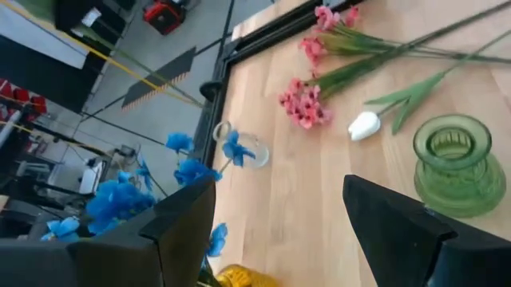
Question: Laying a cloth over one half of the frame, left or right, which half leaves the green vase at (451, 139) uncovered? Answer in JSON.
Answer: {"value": "left"}

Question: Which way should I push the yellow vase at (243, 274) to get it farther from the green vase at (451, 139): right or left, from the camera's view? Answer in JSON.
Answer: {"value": "left"}

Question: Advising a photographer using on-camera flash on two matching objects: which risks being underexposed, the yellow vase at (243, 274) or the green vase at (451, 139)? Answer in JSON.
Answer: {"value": "the yellow vase"}

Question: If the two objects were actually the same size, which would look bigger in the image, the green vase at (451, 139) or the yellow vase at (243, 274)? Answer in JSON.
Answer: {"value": "the green vase"}

